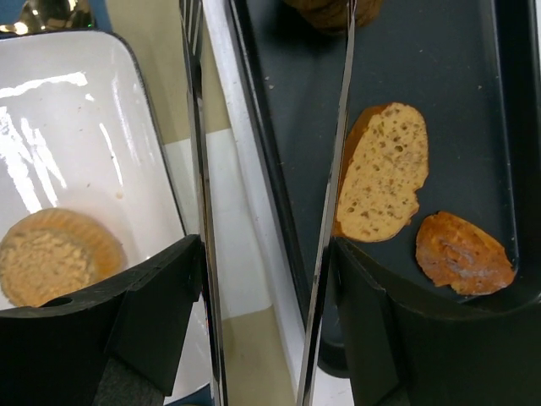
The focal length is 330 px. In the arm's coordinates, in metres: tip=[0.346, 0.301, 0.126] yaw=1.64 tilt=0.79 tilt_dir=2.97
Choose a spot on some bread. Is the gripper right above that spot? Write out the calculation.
Bread: pixel (457, 254)
Where the gripper would land: (239, 212)
Gap right in the picture: about 0.177 m
Gap up in the picture: about -0.037 m
Picture right, in the arm's axes = (cos(yaw), sin(yaw)) = (cos(1.64), sin(1.64)) = (-0.069, 0.998)
Picture up, in the arm's axes = (-sin(yaw), cos(yaw)) = (-0.998, -0.069)
Move = gap right * picture right + gap up * picture up = 0.177 * (-0.069, 0.998) + (-0.037) * (-0.998, -0.069) = (0.025, 0.179) m
Goal = tip + move = (0.346, 0.301) + (0.025, 0.179) = (0.371, 0.480) m
Length of the move = sqrt(0.025^2 + 0.179^2) = 0.181 m
Lined up (within 0.02 m)? 0.181 >= 0.02, so no
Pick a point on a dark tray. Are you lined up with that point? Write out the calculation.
Dark tray: pixel (440, 57)
Where the gripper would land: (239, 212)
Gap right in the picture: about 0.168 m
Gap up in the picture: about 0.125 m
Picture right, in the arm's axes = (cos(yaw), sin(yaw)) = (cos(1.64), sin(1.64)) = (-0.069, 0.998)
Picture up, in the arm's axes = (-sin(yaw), cos(yaw)) = (-0.998, -0.069)
Move = gap right * picture right + gap up * picture up = 0.168 * (-0.069, 0.998) + 0.125 * (-0.998, -0.069) = (-0.136, 0.159) m
Goal = tip + move = (0.346, 0.301) + (-0.136, 0.159) = (0.210, 0.460) m
Length of the move = sqrt((-0.136)^2 + 0.159^2) = 0.209 m
Lined up (within 0.02 m)? 0.209 >= 0.02, so no
